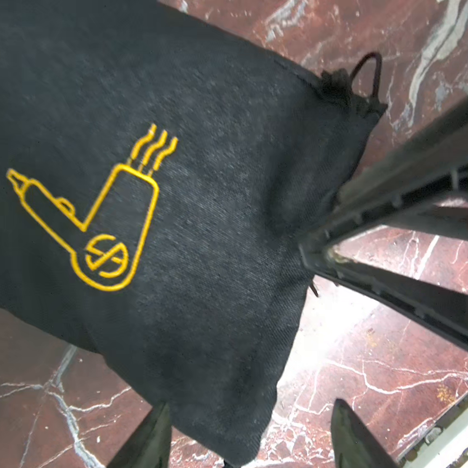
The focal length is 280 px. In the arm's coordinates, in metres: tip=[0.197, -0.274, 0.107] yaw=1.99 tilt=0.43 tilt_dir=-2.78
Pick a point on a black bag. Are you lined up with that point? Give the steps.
Black bag: pixel (218, 197)
Spot straight below the gripper: (248, 355)
Gap right in the image ≈ -0.015 m
Gap up in the image ≈ 0.072 m
Image right, in the arm's axes = (cos(yaw), sin(yaw)) = (cos(1.99), sin(1.99)) = (-0.407, 0.913)
Image up, in the arm's axes = (-sin(yaw), cos(yaw)) = (-0.913, -0.407)
Move = gap right × image right + gap up × image up = -0.015 × (-0.407, 0.913) + 0.072 × (-0.913, -0.407) = (-0.060, -0.043) m
New position = tip + move = (0.197, -0.274) + (-0.060, -0.043) = (0.137, -0.317) m
Distance to move = √((-0.060)² + (-0.043)²) = 0.074 m
Lined up (within 0.02 m)? 0.074 ≥ 0.02, so no
